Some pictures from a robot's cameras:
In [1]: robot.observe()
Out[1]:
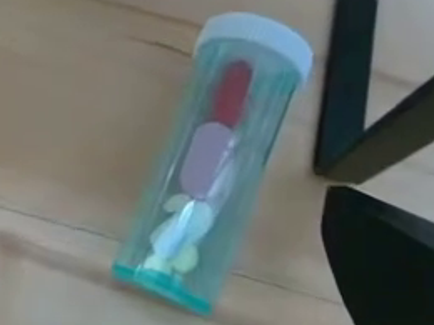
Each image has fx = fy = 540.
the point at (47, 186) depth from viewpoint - 12.6 cm
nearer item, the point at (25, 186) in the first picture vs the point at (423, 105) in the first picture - The point at (423, 105) in the first picture
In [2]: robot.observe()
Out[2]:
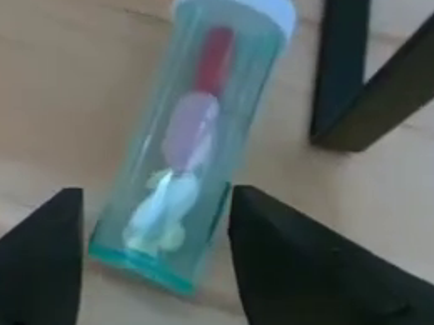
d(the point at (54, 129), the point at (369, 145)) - 7.0 cm
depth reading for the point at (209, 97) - 10.9 cm
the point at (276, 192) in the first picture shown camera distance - 13.6 cm
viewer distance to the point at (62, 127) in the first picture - 13.1 cm
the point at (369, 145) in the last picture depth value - 12.5 cm
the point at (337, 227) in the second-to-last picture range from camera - 10.9 cm
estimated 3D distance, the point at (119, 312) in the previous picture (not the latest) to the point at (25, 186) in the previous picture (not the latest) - 3.7 cm
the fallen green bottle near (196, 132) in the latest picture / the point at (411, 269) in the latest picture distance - 5.6 cm
